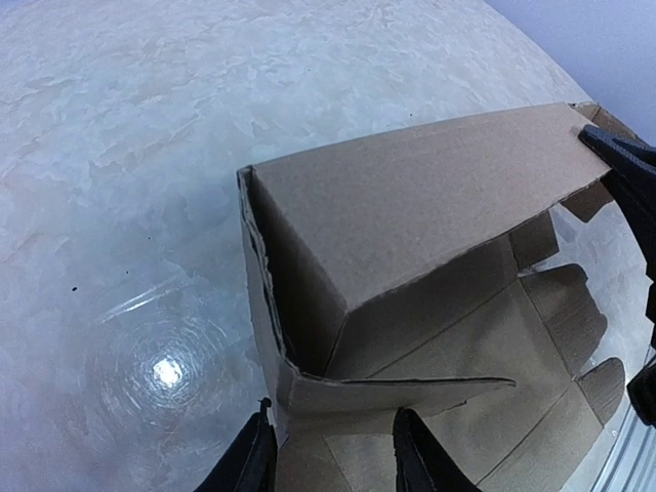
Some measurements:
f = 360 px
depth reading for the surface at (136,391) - 14.5 cm
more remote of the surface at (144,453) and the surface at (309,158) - the surface at (144,453)
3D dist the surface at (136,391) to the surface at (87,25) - 32.1 cm
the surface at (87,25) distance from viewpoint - 24.0 cm
